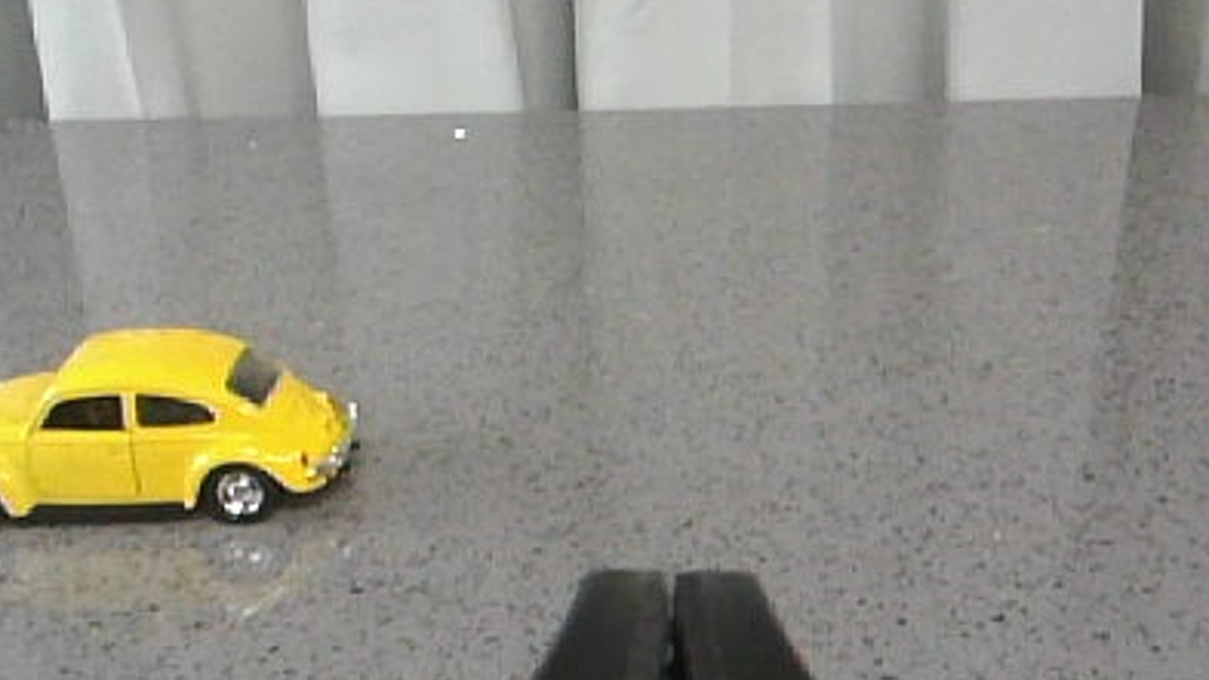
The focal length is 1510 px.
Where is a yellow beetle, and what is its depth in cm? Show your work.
Pixel: (189, 420)
Opposite edges: (125, 330), (130, 502)
Size in pixels = sqrt((130 - 125)**2 + (502 - 330)**2) = 172 px
Real size ~ 4.6 cm
Distance = focal length * real size / size in pixels = 1510 * 4.6 / 172 = 40.4 cm
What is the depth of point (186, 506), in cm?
40.1
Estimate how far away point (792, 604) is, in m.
0.35
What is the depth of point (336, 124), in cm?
75.5
